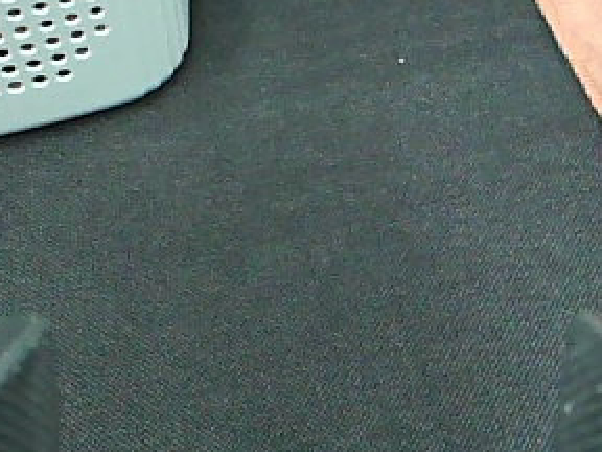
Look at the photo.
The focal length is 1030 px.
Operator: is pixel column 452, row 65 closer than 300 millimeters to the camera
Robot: no
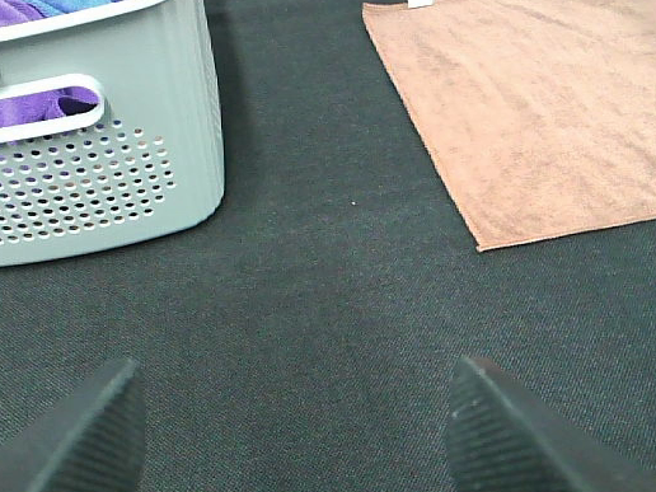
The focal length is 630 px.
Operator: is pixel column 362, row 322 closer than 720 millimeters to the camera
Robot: yes
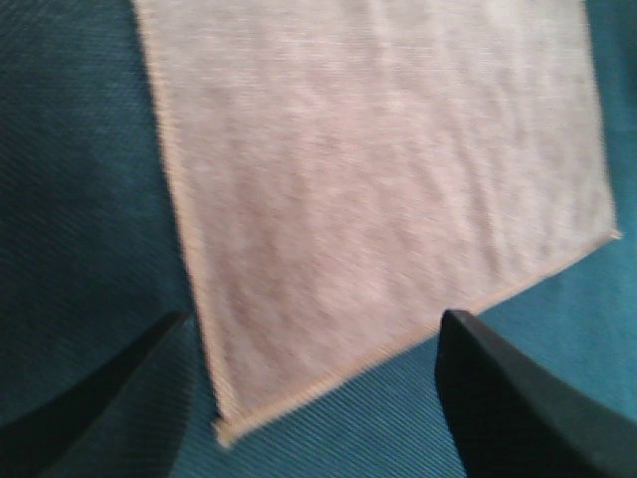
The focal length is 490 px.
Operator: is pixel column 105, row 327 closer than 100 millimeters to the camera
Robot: no
